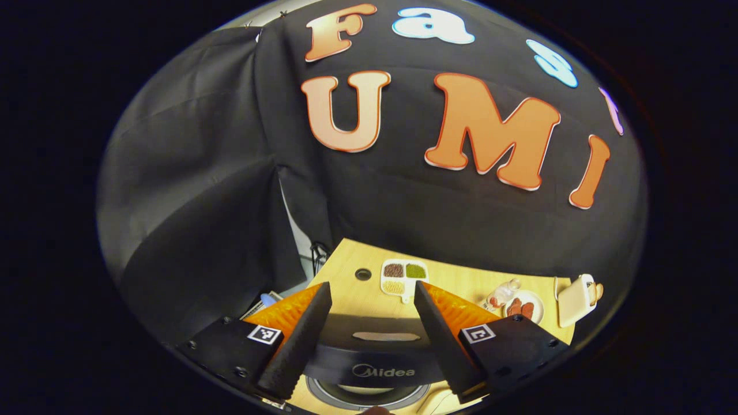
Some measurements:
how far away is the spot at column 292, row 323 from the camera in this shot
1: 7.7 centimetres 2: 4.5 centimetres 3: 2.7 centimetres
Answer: 1
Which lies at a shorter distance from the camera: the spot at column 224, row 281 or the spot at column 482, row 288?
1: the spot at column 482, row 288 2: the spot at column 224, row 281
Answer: 1
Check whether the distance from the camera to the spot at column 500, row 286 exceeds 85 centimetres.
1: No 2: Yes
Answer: 1
